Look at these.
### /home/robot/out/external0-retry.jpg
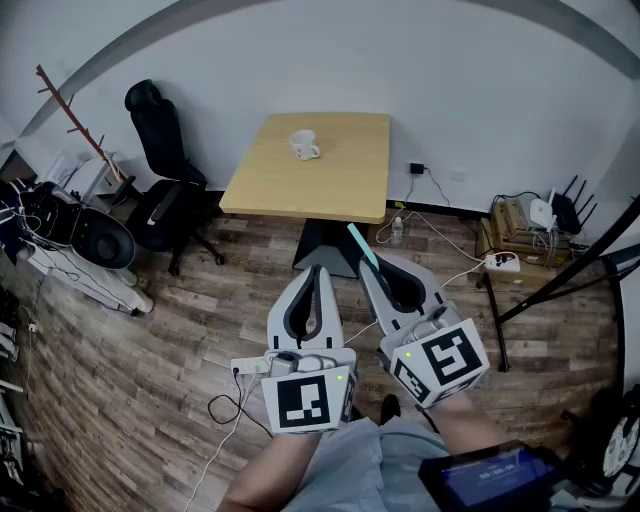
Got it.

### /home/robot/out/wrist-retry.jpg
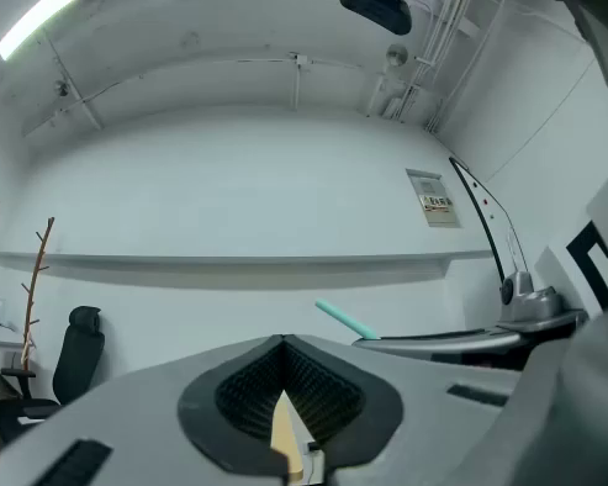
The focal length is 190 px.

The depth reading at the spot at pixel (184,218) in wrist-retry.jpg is 96 centimeters.
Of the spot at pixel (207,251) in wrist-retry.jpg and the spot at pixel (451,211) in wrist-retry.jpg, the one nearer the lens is the spot at pixel (207,251) in wrist-retry.jpg.
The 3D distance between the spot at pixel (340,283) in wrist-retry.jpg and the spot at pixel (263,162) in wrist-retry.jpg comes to 97 centimeters.
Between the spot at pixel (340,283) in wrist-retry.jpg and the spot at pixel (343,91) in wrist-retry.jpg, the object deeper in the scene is the spot at pixel (343,91) in wrist-retry.jpg.
